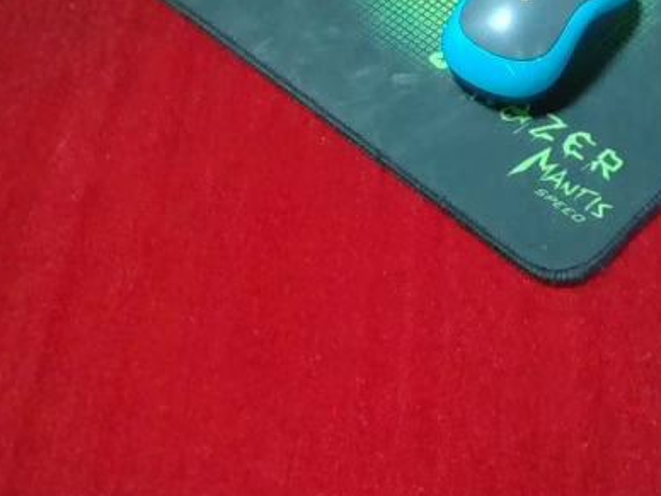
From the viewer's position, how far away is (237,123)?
45.0cm

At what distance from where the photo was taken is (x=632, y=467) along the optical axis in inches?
13.93

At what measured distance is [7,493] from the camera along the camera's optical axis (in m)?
0.36

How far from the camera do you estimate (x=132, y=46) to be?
480mm

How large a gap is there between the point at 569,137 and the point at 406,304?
0.339 ft

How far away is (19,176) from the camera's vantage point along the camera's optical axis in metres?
0.44

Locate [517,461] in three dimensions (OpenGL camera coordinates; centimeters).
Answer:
(6.5, -7.4, -35.8)

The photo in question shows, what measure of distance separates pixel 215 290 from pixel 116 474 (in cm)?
8.1

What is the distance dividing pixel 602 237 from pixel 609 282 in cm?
1.9

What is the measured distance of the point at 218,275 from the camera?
409 mm

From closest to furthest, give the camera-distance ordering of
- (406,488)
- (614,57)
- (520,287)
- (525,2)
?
(406,488) < (520,287) < (525,2) < (614,57)

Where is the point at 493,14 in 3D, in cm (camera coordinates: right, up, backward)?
(6.6, 9.5, -42.5)

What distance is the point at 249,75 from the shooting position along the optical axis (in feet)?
1.53

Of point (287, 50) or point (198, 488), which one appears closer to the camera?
point (198, 488)

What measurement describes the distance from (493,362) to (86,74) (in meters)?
0.23

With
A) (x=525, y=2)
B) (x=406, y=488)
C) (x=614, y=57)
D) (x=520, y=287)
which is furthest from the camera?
(x=614, y=57)

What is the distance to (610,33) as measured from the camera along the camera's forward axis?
0.46 metres

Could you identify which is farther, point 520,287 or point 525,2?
point 525,2

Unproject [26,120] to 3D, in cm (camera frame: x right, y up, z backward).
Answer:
(-13.2, 5.5, -46.0)

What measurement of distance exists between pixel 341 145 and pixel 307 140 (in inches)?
0.59

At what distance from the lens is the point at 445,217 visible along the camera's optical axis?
16.39 inches

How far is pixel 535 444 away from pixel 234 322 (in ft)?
0.40

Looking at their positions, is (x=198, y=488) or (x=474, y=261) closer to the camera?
(x=198, y=488)
